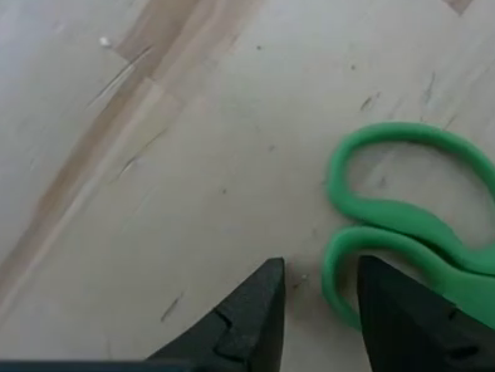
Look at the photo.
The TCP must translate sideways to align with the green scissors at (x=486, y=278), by 4.2 cm right.
